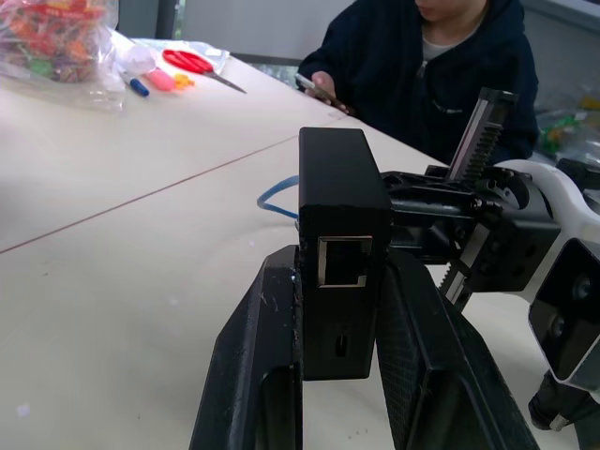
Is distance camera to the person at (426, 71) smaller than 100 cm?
yep
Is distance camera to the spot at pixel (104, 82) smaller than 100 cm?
yep
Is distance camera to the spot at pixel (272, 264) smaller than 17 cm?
yep
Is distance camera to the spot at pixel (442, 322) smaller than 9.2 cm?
yep
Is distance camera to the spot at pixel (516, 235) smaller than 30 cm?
yep
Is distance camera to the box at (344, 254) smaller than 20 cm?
yep
